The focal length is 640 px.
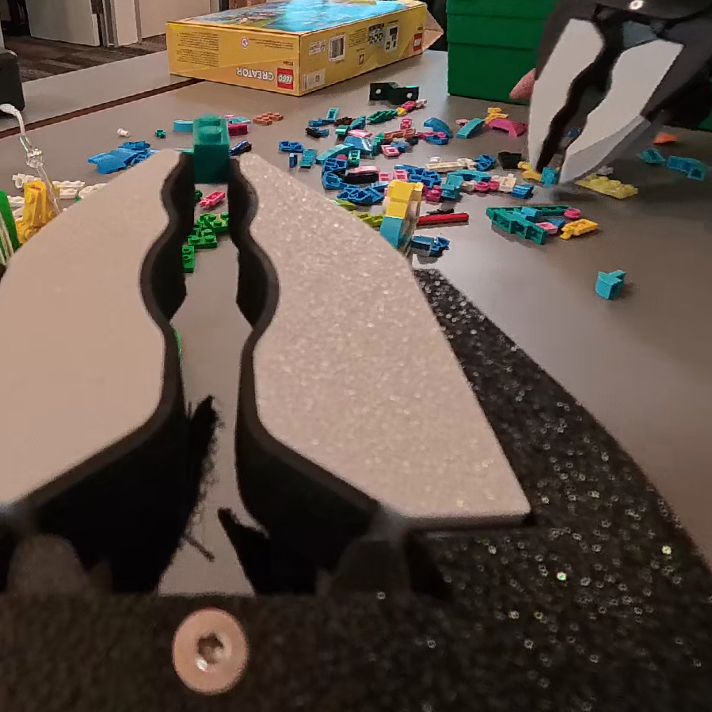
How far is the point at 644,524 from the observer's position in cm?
7.6

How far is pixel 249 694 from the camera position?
0.054 m

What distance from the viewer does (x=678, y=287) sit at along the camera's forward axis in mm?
341

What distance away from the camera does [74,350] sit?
0.076 metres

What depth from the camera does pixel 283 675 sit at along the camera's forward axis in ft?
0.180

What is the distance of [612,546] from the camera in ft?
0.243

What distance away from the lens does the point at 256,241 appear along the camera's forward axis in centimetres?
9.8

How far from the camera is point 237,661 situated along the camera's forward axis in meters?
0.056
